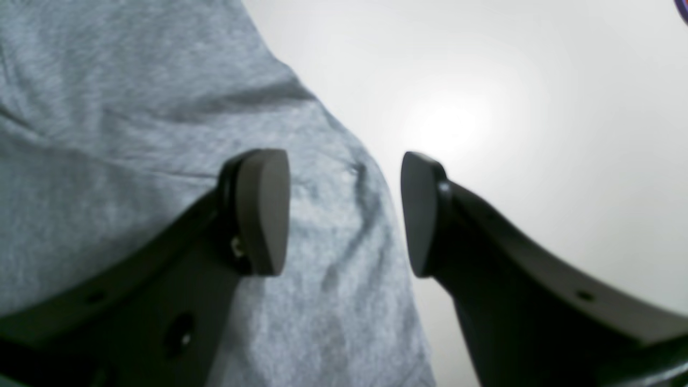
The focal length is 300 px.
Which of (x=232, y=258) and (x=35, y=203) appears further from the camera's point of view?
(x=35, y=203)

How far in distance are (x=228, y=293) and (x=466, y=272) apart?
0.227 feet

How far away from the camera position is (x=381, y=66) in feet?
0.713

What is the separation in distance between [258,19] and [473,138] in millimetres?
180

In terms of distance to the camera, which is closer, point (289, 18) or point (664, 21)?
point (289, 18)

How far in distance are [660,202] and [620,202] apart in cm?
5.1

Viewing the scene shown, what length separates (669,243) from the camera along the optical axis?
273 millimetres

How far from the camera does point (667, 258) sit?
271mm

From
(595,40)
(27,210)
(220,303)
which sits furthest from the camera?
(595,40)

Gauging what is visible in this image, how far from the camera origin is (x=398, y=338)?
210 millimetres

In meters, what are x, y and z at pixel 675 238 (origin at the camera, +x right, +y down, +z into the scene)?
(0.314, 0.043, 0.274)

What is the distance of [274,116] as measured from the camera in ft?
0.650

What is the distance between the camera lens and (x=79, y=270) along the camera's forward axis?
168 mm

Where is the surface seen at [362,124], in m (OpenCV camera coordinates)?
(0.012, -0.050, 0.212)

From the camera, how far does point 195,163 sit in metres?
0.186

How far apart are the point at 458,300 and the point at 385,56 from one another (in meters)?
0.188

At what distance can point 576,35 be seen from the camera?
0.869 feet

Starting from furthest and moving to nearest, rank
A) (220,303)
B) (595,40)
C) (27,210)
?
(595,40)
(27,210)
(220,303)

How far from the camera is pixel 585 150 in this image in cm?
25.9

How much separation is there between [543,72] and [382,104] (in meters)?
0.154

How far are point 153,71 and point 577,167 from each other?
1.097ft

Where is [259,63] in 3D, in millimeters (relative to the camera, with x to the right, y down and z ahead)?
(-57, -88, 197)
